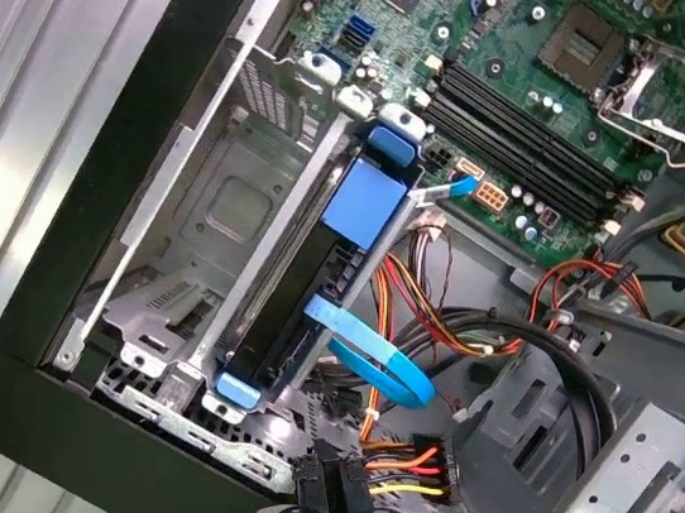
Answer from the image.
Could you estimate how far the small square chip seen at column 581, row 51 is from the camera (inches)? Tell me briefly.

I'd estimate 12.0 inches.

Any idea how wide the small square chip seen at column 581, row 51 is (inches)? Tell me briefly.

1.6 inches or so.

